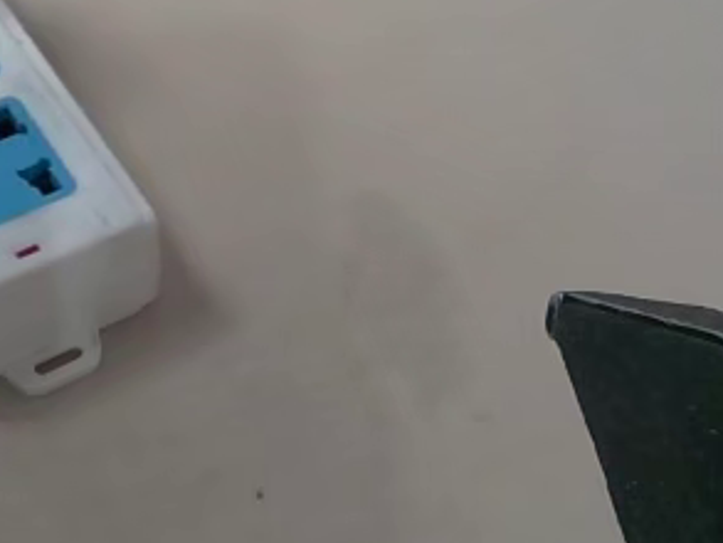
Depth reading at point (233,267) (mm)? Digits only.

236

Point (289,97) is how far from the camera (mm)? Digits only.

275

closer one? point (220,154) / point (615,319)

point (615,319)

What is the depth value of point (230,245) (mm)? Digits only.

240

